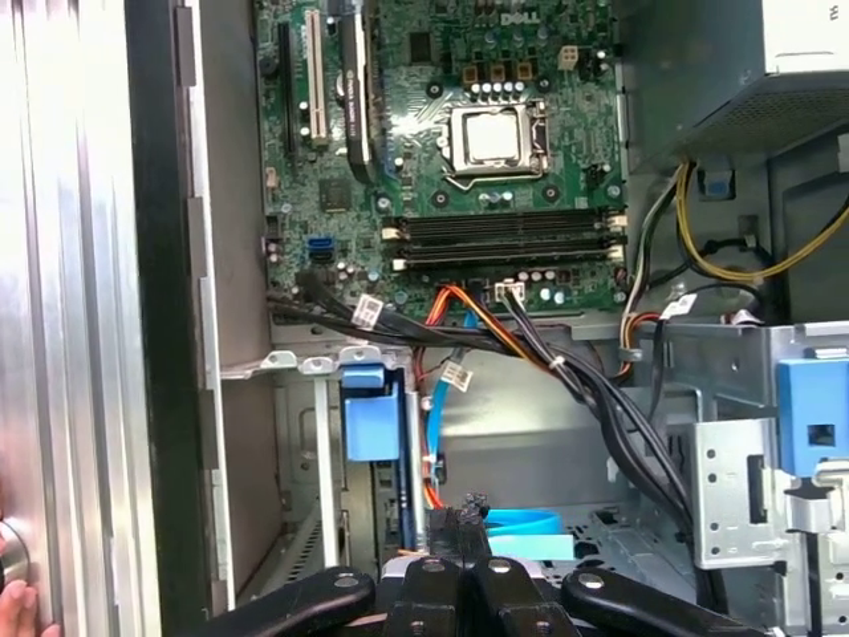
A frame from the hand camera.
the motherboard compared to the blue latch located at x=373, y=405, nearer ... the blue latch
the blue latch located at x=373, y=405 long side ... 4 centimeters
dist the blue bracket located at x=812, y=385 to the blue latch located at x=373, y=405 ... 18 centimeters
